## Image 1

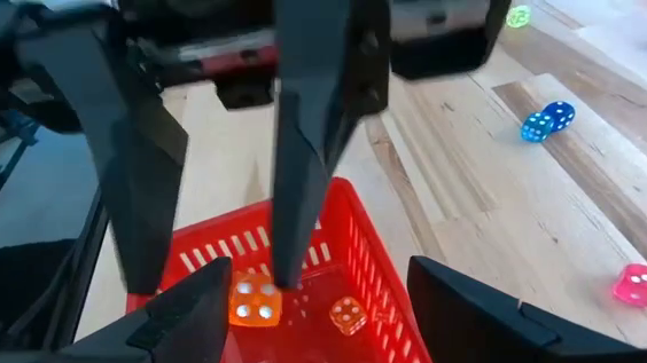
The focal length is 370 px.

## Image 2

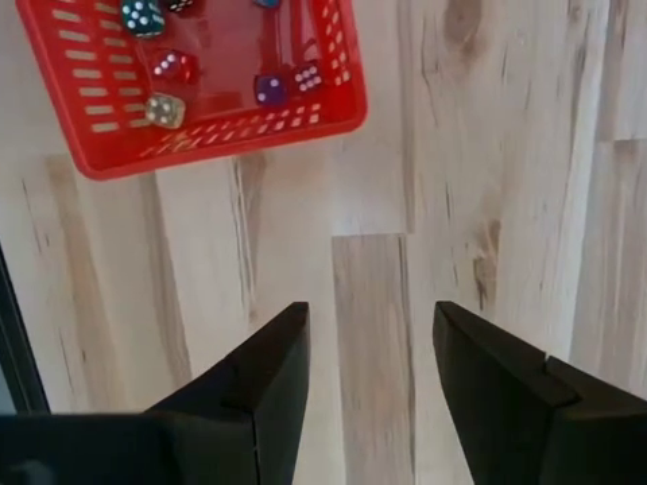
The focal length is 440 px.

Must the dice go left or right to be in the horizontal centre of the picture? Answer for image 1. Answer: left
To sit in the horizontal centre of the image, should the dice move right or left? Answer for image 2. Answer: right
